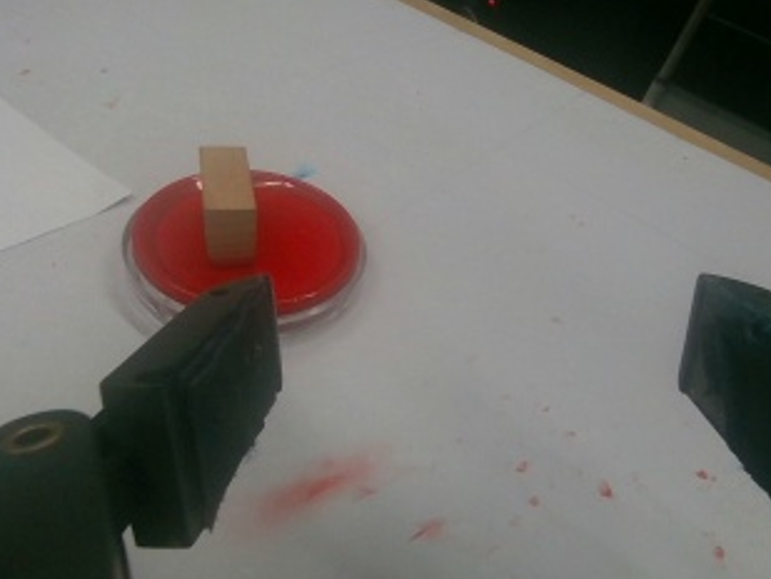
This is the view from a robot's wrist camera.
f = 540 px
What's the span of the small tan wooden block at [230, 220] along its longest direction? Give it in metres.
About 0.038 metres.

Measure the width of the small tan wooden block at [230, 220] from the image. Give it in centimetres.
About 1.3 centimetres.

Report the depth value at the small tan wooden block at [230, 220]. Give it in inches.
About 6.4 inches.

